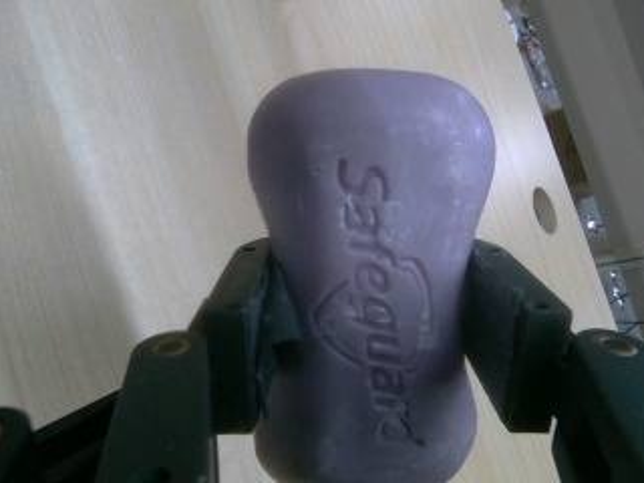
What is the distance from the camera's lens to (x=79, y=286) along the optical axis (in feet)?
0.524

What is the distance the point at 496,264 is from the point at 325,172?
0.122ft

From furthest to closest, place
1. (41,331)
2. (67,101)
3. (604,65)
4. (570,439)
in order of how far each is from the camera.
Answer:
(604,65) → (67,101) → (41,331) → (570,439)

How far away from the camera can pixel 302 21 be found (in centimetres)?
27.2

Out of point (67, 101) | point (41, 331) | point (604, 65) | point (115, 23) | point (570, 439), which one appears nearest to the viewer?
point (570, 439)

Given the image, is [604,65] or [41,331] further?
[604,65]

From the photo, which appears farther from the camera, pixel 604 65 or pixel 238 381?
pixel 604 65

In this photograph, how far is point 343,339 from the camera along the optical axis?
2.93 inches

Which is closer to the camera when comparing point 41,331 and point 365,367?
point 365,367

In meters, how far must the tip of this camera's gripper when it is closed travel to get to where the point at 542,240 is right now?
0.354

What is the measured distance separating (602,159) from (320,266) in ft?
4.521

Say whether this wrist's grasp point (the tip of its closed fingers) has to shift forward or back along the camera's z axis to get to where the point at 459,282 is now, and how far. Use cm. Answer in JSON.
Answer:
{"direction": "back", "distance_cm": 3.4}

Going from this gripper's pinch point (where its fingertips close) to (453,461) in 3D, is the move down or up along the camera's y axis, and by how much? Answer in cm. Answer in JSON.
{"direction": "down", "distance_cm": 3.5}

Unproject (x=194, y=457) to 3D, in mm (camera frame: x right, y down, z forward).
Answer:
(-14, 23, 47)

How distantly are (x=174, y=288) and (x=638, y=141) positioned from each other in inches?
52.02

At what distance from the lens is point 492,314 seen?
7.5 cm

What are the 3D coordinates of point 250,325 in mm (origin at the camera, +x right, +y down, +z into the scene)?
(-11, 13, 68)

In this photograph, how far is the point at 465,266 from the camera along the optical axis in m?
0.079

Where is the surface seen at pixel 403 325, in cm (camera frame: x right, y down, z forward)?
(1.4, 1.4, 7.4)

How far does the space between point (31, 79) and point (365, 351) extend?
170 millimetres

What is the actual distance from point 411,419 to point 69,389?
0.128 meters

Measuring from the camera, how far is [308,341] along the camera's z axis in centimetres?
7.6

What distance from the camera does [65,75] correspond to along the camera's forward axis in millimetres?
175

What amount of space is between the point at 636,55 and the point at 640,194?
353 millimetres

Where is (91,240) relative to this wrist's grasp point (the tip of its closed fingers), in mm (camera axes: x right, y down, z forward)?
(-97, -7, 54)

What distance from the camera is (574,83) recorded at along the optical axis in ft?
3.867

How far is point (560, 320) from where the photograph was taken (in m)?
0.066
